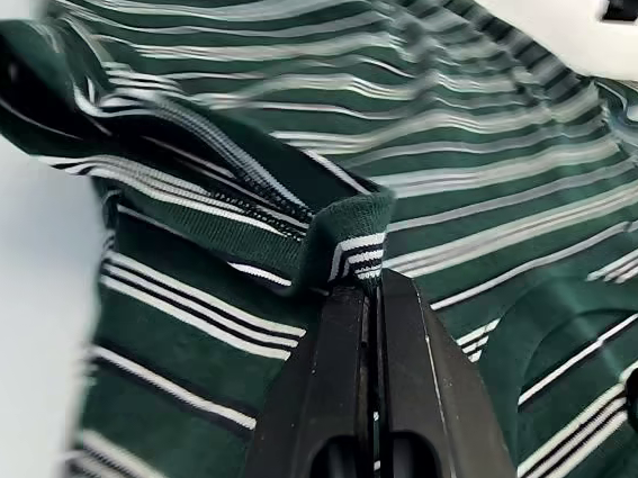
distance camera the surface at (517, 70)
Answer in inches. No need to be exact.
Roughly 11 in from the viewpoint.

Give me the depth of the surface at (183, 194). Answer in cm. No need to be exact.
About 12 cm.

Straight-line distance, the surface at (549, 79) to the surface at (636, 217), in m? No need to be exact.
Roughly 0.15 m in a straight line.

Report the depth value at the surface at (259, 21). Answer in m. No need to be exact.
0.24 m, roughly.

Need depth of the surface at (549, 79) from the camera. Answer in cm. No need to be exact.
It's roughly 29 cm from the lens.

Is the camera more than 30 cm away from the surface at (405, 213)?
nope

